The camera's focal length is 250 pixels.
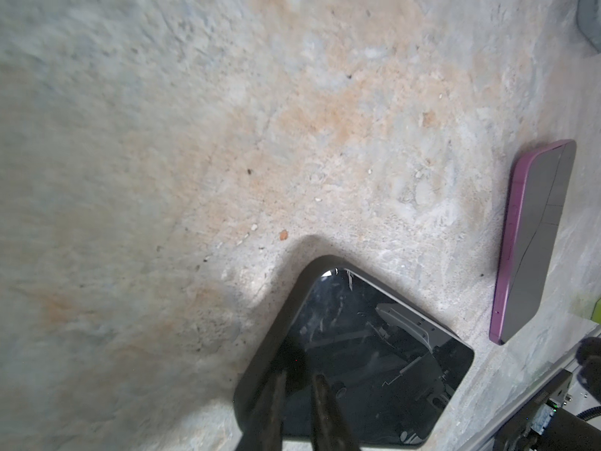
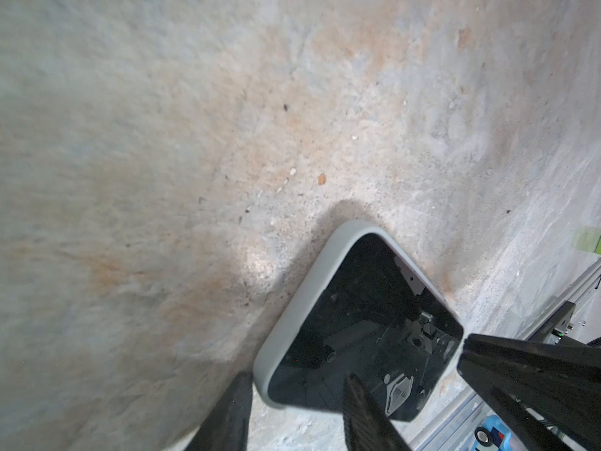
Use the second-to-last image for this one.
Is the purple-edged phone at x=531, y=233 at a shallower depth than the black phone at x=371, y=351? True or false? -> false
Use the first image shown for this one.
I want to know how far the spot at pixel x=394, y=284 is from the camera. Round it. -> Maybe 13 centimeters.
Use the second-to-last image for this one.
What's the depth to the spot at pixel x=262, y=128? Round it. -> It's 8 centimeters away.
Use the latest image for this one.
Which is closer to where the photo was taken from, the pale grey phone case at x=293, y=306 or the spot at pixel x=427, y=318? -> The pale grey phone case at x=293, y=306.
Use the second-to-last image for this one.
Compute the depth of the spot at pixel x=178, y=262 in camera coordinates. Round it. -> Maybe 8 centimeters.
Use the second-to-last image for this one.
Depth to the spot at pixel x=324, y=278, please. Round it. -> Roughly 9 centimeters from the viewpoint.
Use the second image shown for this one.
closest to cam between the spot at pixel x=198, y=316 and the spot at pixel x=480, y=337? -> Closer: the spot at pixel x=198, y=316
